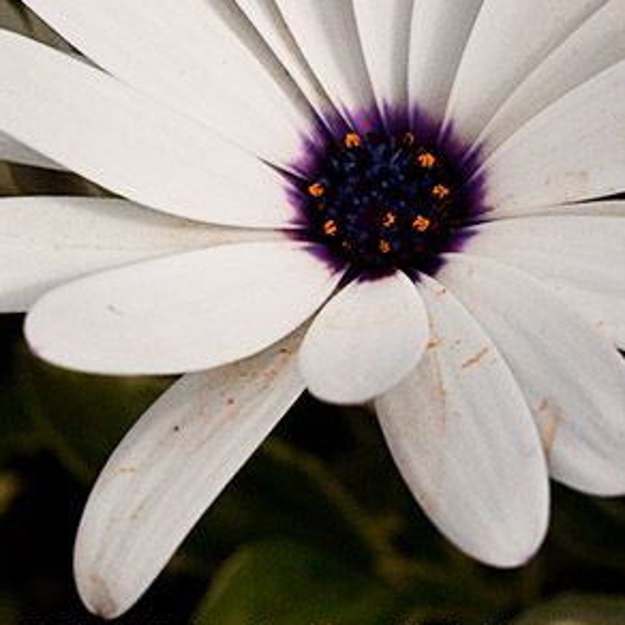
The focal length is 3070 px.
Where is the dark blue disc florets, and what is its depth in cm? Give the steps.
Position in the image: (386, 197)
Edge pixels: (296, 197), (476, 195)
Span in the image = √((476 − 296)² + (197 − 195)²) = 180 px
True span ≈ 1.1 cm
Depth = focal length × true span / span in the image = 3070 × 1.1 / 180 = 18.8 cm
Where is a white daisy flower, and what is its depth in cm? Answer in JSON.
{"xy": [382, 67], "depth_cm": 18.2}
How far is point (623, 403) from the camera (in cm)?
15.6
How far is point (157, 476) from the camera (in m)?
0.162
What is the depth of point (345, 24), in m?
0.182
